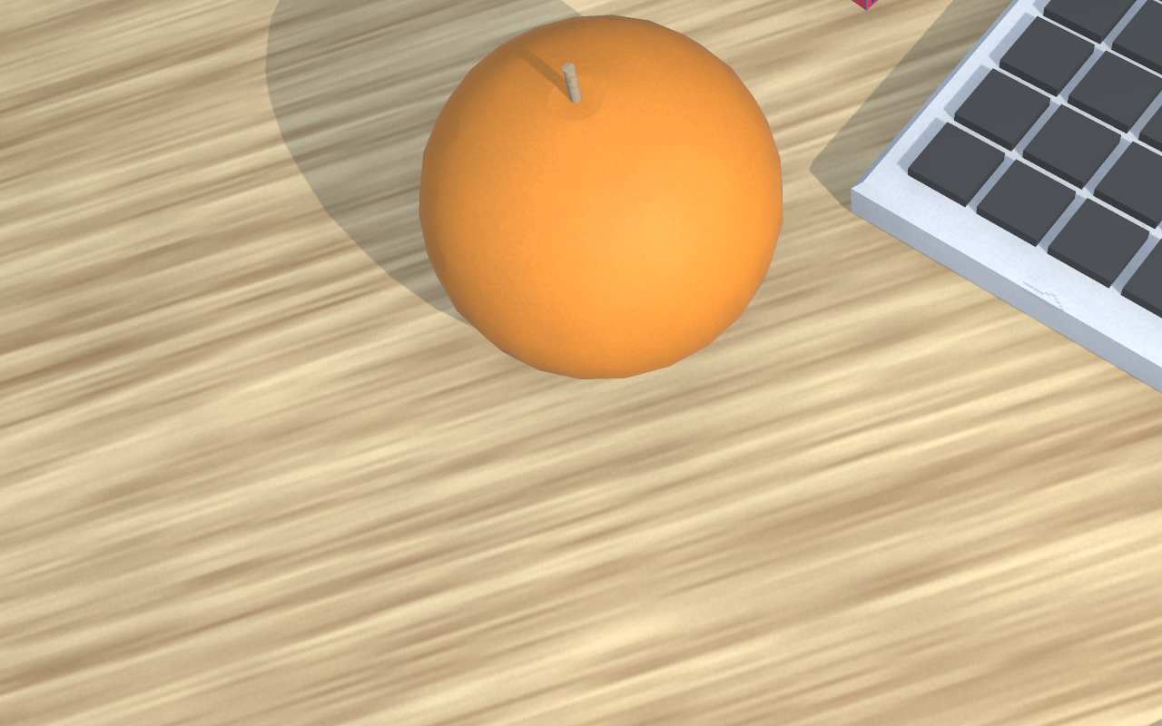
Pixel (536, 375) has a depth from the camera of 0.41 m.
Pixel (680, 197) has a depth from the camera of 0.35 m.
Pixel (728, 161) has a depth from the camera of 0.36 m.
